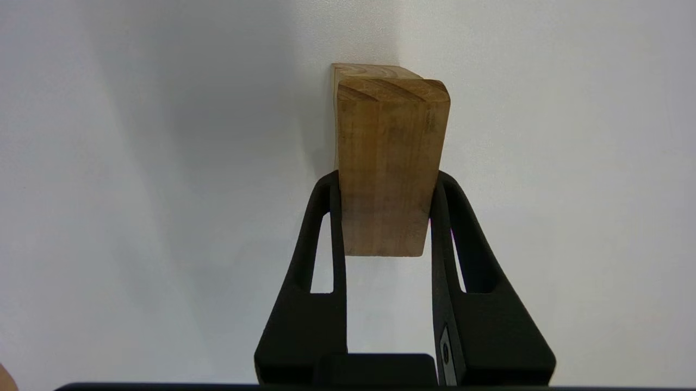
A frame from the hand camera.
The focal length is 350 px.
How far back from the rectangular block at pixel (389,162) is the spot at (620,78) along the optical axis? Reply in plain English.
Answer: Just about 7.5 centimetres.
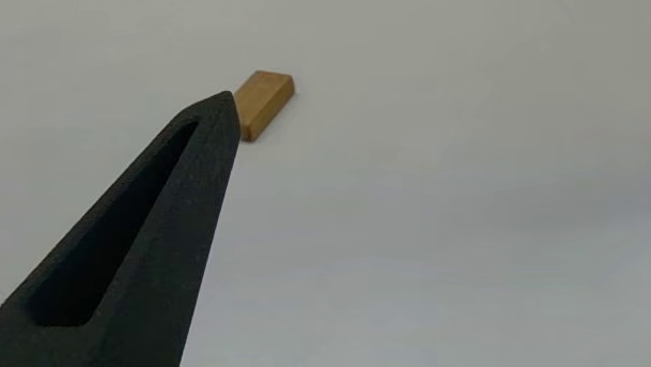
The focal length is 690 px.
How far back from the spot at (292,318) is the brown slab at pixel (265,103) along the optical axis? Reply in plain English.
Answer: Just about 11.8 centimetres.
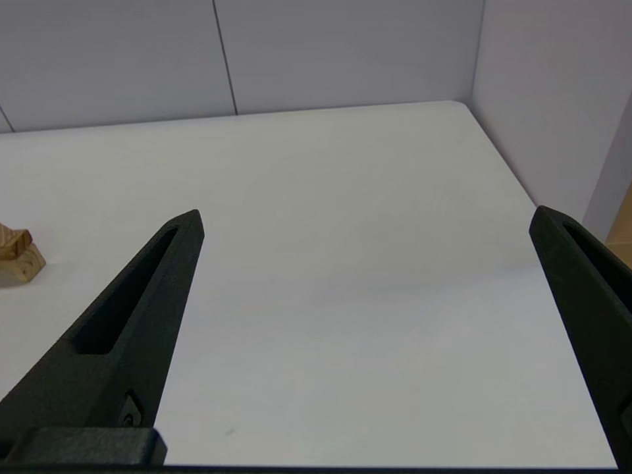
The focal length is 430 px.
How far back from the spot at (552,363) is the spot at (519,270) along the optical axis? Reply in plain English.
Answer: Just about 7.6 centimetres.
